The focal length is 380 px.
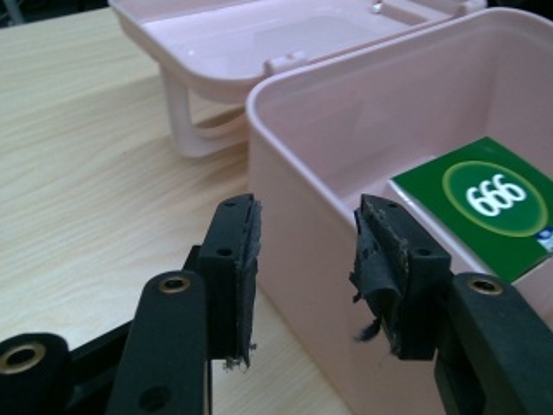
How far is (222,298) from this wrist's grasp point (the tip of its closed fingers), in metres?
0.04

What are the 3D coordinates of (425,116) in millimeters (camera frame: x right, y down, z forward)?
(109, -66, 272)

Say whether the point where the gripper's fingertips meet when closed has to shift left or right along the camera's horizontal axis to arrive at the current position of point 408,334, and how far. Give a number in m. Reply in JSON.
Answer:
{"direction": "right", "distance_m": 0.019}

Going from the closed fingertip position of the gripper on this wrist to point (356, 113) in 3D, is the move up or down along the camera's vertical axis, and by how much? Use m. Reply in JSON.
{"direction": "up", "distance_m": 0.063}

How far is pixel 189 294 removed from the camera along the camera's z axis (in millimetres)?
67

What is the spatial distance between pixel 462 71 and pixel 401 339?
0.779 ft

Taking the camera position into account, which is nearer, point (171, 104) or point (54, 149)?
point (171, 104)

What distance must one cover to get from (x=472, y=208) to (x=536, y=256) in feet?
0.12

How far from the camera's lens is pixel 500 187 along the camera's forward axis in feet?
0.66

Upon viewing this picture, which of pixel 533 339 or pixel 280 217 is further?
pixel 280 217

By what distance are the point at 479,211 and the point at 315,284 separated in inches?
3.70

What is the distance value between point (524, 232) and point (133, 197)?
24.4cm

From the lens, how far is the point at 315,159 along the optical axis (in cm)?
22.5

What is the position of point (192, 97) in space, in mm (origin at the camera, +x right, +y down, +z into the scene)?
(-79, -104, 354)

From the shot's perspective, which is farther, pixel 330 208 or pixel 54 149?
pixel 54 149

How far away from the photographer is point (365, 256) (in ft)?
0.30

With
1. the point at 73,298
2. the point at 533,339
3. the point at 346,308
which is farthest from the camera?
the point at 73,298

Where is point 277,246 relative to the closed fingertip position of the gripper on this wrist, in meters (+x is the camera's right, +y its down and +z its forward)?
(-0.009, 0.012, 0.071)

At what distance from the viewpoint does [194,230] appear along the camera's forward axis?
10.25 inches

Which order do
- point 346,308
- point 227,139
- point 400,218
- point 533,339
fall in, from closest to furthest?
1. point 533,339
2. point 400,218
3. point 346,308
4. point 227,139

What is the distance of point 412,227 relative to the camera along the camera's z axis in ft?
0.29

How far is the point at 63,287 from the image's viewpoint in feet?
0.74

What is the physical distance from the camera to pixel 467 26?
235 mm

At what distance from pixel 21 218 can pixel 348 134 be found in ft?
0.74

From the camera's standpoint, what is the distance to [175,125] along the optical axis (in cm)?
25.3

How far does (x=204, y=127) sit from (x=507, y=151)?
23.1 centimetres

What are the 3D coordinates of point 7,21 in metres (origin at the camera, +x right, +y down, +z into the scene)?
(-1.090, -0.754, 1.511)
